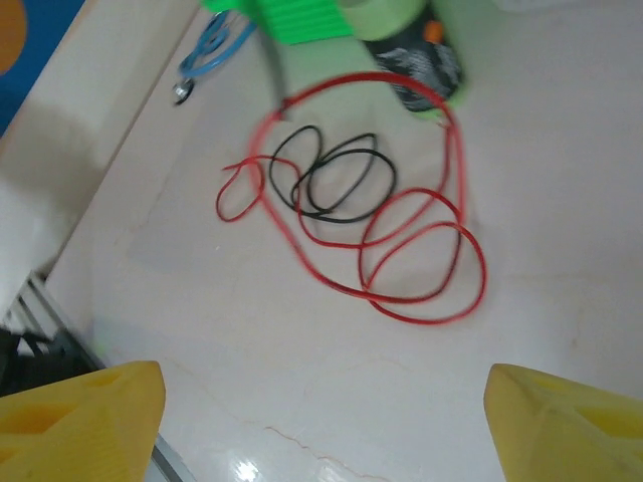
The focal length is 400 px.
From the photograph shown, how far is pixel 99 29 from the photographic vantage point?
2.095 feet

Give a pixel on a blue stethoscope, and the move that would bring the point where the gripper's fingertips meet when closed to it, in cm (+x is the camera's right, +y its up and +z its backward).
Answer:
(216,45), offset (-15.0, 31.5, -47.0)

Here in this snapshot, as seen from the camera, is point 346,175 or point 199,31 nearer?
point 346,175

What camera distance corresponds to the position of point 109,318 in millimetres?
454

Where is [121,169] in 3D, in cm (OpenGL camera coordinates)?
(-30.7, 11.1, -60.8)

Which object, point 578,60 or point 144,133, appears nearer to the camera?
point 578,60

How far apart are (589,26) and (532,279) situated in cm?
17.1

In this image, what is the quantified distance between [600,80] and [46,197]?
0.74 metres

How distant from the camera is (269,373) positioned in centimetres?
29.1

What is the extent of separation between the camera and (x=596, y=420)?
2.80 inches

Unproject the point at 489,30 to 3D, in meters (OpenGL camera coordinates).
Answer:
(0.128, 0.158, -0.294)

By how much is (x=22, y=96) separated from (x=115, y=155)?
149mm

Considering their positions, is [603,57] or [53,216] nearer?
[603,57]

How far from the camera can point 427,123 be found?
0.29m

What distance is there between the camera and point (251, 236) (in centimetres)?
36.3

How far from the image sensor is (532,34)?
0.889ft

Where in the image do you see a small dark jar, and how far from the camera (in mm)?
(417, 70), 253 mm

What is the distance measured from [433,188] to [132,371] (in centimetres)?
23.1

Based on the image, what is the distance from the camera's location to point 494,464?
0.617ft
